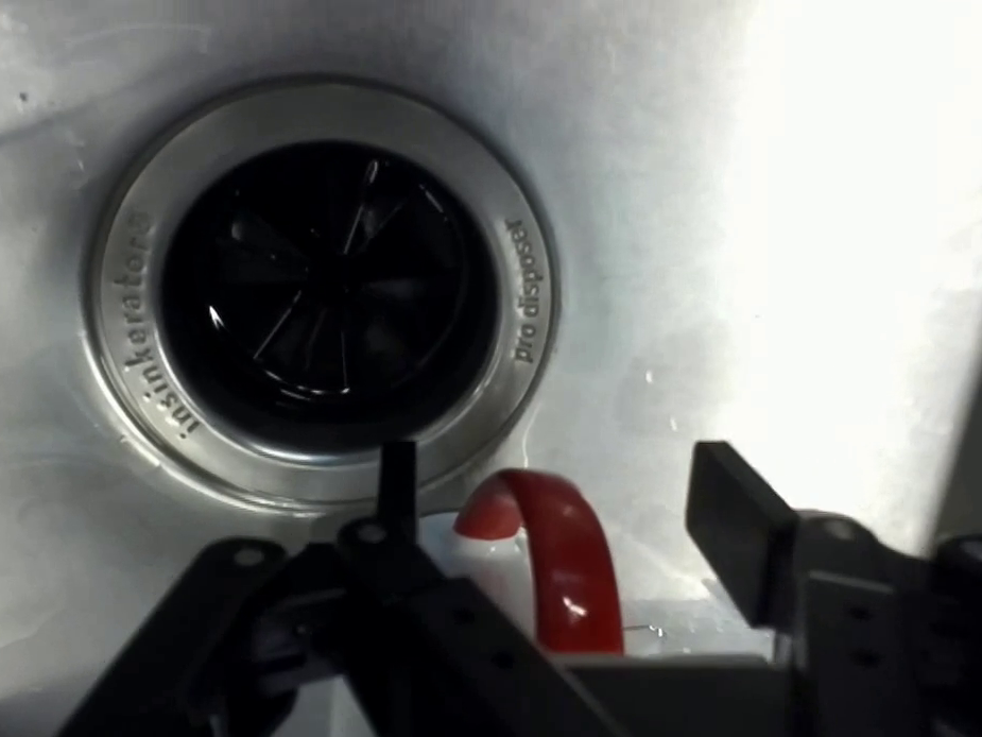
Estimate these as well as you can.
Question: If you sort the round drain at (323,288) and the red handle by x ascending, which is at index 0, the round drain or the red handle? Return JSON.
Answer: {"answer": "the round drain"}

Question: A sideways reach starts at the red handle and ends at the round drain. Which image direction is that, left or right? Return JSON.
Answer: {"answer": "left"}

